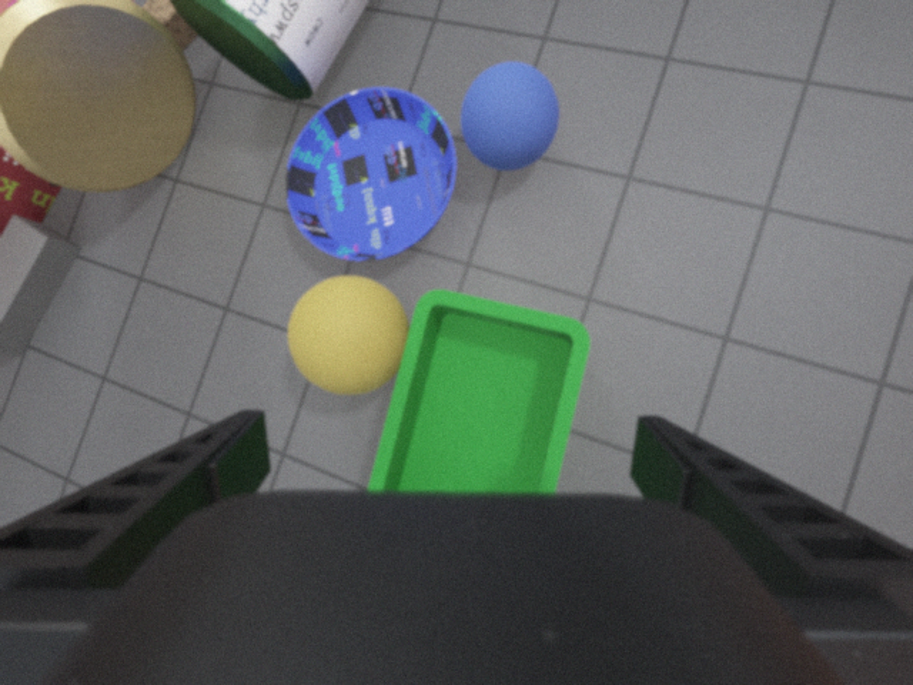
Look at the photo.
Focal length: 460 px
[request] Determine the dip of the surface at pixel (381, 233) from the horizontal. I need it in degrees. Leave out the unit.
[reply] 0
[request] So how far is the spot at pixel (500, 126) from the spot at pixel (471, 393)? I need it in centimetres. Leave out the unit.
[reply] 11
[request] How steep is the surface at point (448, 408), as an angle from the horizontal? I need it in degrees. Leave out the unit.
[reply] 0
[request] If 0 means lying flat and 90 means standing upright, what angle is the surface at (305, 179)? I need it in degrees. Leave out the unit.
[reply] 63
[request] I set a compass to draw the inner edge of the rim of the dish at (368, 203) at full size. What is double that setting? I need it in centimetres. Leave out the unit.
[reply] 8
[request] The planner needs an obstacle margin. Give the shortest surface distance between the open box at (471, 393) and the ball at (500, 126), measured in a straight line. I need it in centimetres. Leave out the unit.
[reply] 6
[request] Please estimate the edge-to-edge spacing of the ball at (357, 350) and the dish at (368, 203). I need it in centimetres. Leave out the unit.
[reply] 1
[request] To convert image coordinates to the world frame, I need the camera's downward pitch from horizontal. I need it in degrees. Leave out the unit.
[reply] 77
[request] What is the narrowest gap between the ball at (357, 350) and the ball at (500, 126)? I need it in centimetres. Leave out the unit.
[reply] 7
